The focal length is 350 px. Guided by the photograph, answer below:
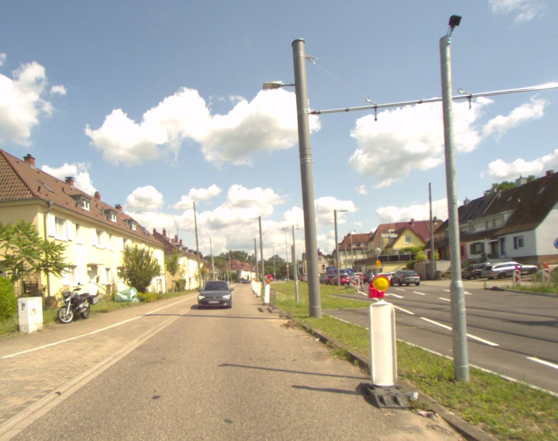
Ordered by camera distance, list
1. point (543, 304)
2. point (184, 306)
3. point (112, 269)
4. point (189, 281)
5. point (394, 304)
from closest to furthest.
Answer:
point (543, 304), point (394, 304), point (184, 306), point (112, 269), point (189, 281)

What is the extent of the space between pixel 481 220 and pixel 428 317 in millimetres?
42453

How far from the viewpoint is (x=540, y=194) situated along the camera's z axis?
44.7 metres

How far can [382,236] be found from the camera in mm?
81316

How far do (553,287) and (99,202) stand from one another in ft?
114

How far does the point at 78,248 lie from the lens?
2174cm

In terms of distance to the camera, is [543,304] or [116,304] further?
[116,304]

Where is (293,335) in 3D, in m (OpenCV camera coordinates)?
(0.33, 3.13, 9.47)

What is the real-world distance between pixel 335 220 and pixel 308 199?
1138 inches

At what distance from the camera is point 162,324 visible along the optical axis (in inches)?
473

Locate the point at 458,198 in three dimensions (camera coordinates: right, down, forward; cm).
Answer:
(220, -22, 509)

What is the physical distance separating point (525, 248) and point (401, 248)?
31.4 meters

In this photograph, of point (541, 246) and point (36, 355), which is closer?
point (36, 355)

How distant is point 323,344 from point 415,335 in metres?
2.94

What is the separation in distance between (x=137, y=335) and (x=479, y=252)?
49325 mm

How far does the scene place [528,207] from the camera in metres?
44.8

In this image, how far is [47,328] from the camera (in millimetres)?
10682

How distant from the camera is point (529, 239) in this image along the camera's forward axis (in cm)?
4169

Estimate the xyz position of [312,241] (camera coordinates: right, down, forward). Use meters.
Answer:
(1.04, 0.80, 12.86)

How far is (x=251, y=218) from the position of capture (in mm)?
40487

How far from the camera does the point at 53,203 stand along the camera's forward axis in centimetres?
1923

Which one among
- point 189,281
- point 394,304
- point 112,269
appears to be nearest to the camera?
point 394,304

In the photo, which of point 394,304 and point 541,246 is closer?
point 394,304
